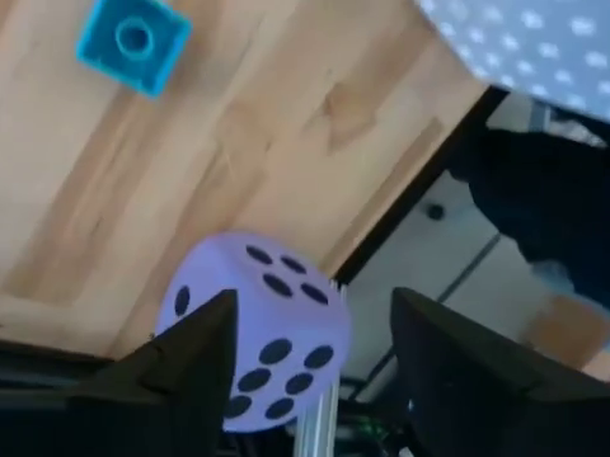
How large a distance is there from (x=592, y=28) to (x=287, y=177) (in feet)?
0.481

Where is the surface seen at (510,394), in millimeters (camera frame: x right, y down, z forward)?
(30, 24, 62)

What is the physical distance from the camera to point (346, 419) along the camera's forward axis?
41.7 centimetres

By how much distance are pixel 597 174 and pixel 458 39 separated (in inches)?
22.53

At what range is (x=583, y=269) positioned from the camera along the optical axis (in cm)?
68.4

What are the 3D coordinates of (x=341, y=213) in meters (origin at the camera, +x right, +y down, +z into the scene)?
(0.023, -0.009, 0.270)

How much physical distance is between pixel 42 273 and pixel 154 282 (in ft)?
0.188

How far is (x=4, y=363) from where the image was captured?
0.670 ft

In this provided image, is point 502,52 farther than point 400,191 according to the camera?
No

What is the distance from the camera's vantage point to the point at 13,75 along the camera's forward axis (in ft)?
0.502

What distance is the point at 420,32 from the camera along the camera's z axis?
225 mm

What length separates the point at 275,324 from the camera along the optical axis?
0.180m

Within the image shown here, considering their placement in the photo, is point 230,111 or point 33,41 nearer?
point 33,41

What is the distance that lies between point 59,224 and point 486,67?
23.6cm

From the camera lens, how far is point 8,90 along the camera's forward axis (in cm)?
15.5

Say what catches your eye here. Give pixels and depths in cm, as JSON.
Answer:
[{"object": "teal block", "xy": [134, 41], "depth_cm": 14.8}, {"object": "purple die", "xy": [258, 331], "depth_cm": 17.9}]

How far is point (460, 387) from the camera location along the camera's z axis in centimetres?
7.5

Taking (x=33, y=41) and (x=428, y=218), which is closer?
(x=33, y=41)
